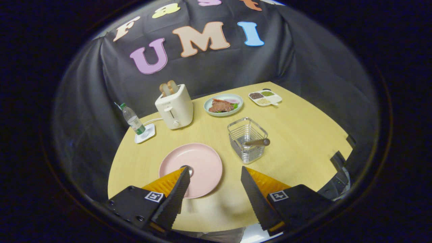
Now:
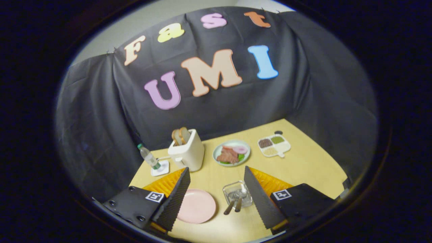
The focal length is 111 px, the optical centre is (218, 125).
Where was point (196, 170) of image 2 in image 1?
[187, 125]
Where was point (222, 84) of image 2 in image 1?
[211, 47]
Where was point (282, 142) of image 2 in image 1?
[273, 95]
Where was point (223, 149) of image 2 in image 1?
[214, 101]
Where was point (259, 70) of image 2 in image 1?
[247, 39]
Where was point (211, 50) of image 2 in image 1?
[203, 21]
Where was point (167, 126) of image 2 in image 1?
[151, 90]
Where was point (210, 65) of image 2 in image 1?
[201, 32]
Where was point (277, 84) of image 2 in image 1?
[263, 51]
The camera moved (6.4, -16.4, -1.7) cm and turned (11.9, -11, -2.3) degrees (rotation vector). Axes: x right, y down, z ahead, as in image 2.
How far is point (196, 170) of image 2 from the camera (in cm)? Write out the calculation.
In image 1: (187, 125)
Lens distortion: too large to triangulate
Depth by eye ≈ 52.2 cm
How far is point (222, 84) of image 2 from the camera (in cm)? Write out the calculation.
In image 1: (211, 47)
Lens distortion: too large to triangulate
Depth by eye ≈ 69.8 cm
